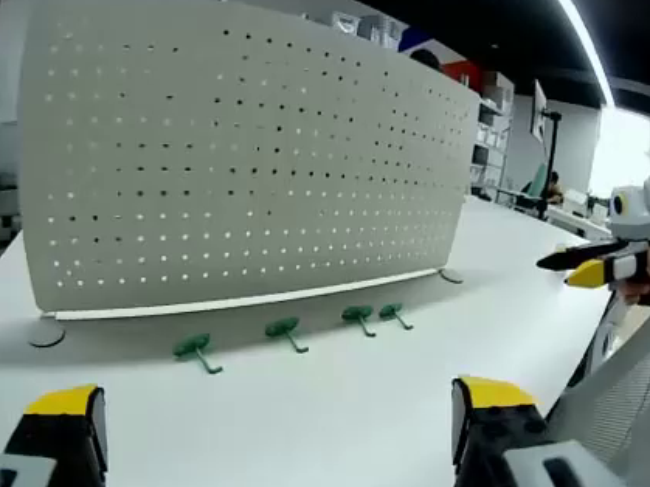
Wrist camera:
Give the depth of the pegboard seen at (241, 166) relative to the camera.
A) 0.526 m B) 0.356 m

B)

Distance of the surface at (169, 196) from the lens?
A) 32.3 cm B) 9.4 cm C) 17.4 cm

A)

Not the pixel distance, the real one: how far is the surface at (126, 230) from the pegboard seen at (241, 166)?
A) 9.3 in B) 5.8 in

B)

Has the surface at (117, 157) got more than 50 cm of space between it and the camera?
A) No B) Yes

A)

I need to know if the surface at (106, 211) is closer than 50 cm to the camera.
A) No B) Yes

B)

